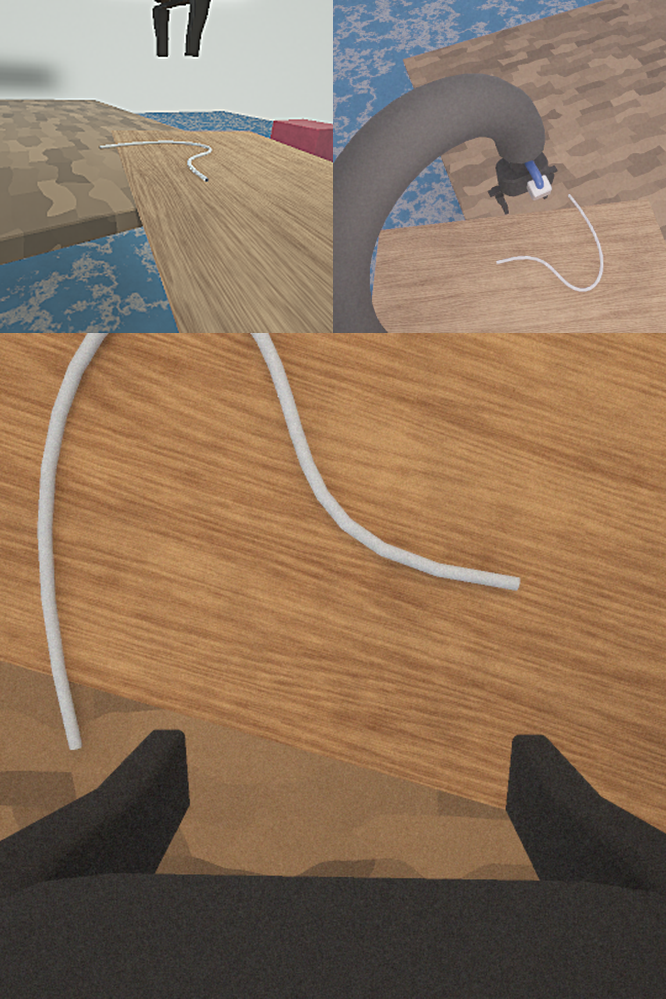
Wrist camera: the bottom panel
What's the camera's distance to the point at <557, 387>? Give it in m. Tell me briefly.
=> Estimated at 0.283 meters.
What's the camera's distance to the point at <618, 749>? Give it in m. Tell me briefly.
=> Estimated at 0.329 meters.
What's the camera's distance to the point at <441, 699>? Give it in m. Tell me briefly.
=> Estimated at 0.326 meters.
What's the camera's distance to the point at <108, 372>? Give it in m. Tell me briefly.
=> Estimated at 0.291 meters.
What's the camera's distance to the point at <606, 670>? Give it in m. Tell me briefly.
=> Estimated at 0.318 meters.
What's the camera's distance to the point at <483, 672>? Give it in m. Tell me briefly.
=> Estimated at 0.321 meters.
How much is the distance from the point at <4, 407> to the point at <441, 699>? Give it in m. Tell me briefly.
=> 0.262 meters or so.
Depth estimate for the point at <4, 407>, please. Give it in m. Tell me briefly.
=> Roughly 0.297 meters from the viewpoint.
